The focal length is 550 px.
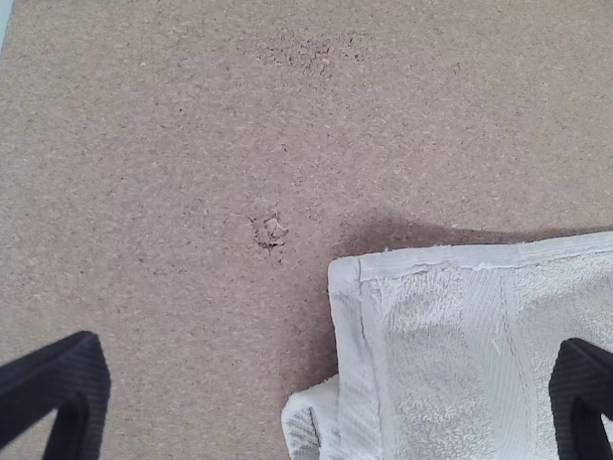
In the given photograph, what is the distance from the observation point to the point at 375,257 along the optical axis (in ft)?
0.689

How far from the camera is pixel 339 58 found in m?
0.203

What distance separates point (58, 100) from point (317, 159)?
10.4cm

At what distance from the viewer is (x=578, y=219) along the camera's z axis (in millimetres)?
232

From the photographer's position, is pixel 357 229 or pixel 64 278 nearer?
pixel 64 278

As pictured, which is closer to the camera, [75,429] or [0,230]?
[75,429]

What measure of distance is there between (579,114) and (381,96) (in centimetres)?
10.4

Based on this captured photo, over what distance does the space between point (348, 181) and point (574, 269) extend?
4.69 inches

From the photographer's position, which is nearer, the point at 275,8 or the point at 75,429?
the point at 75,429

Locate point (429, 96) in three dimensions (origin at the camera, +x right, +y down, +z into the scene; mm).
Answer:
(49, -54, 212)

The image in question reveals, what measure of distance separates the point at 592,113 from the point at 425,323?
134 mm

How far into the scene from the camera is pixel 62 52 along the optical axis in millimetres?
181

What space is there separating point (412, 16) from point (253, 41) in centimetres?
6.7

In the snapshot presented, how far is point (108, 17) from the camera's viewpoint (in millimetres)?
184

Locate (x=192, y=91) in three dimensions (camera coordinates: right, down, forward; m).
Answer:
(-0.043, -0.051, 0.193)

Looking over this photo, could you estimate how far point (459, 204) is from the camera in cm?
21.8

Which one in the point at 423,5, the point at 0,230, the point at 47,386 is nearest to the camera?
the point at 47,386

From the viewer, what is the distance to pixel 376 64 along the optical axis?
8.14 inches

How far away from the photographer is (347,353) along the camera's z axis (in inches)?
8.02

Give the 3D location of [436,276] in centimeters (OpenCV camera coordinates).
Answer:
(5.2, 1.9, 21.5)

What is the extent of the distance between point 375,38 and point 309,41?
0.088 feet

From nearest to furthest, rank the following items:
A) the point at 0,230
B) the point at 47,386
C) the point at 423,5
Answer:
the point at 47,386 → the point at 0,230 → the point at 423,5

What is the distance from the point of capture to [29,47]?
0.178 meters
